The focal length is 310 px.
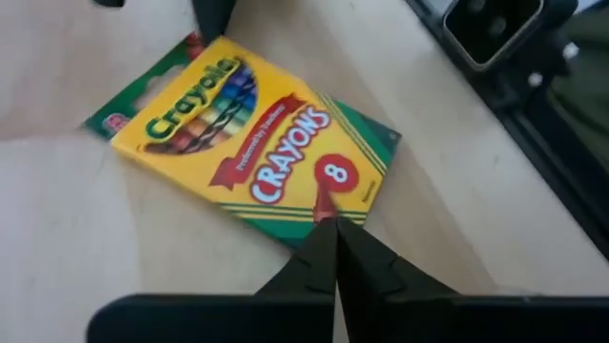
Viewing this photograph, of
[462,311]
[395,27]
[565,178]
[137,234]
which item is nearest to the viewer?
[462,311]

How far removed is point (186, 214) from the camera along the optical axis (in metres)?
0.12

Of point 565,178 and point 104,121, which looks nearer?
point 104,121

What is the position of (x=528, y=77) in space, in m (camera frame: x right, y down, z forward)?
(0.120, -0.050, 0.163)

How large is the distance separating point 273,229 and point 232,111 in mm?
55

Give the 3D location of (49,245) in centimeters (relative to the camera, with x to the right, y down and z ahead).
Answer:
(-8.6, 2.5, 10.4)

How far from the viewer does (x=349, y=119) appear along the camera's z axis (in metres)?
0.14

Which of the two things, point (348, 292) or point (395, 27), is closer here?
point (348, 292)

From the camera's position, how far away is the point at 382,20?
0.668 ft

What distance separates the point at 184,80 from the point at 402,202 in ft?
0.36

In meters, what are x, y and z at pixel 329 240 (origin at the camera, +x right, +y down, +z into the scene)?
(0.007, 0.019, 0.085)

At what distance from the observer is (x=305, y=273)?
66 millimetres

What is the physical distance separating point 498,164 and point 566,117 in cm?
5.0

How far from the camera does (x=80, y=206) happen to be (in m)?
0.11

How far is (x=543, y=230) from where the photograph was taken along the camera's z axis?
0.14 meters

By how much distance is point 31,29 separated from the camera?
14.7 centimetres

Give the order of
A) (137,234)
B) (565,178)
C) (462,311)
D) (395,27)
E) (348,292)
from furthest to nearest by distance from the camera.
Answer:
(395,27), (565,178), (137,234), (348,292), (462,311)

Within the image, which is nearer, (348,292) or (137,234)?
(348,292)

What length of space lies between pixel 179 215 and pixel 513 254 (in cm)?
14.2

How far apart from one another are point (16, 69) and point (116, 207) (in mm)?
83

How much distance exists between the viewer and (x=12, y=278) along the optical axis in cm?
9.8

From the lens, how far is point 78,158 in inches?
4.74

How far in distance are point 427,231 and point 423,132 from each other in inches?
2.14
